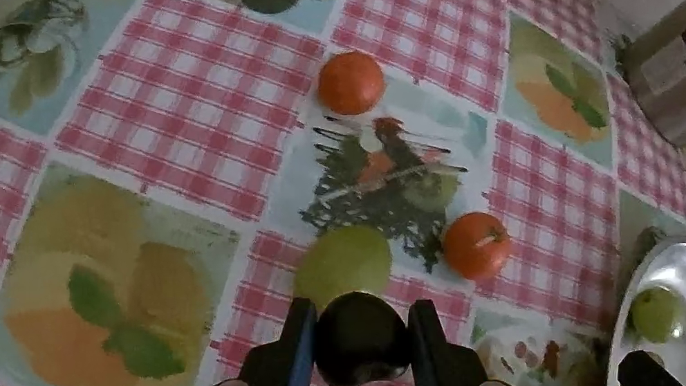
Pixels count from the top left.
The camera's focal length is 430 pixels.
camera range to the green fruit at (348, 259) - 18.0 centimetres
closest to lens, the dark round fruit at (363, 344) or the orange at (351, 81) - the dark round fruit
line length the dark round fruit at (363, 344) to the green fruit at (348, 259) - 7.8 centimetres
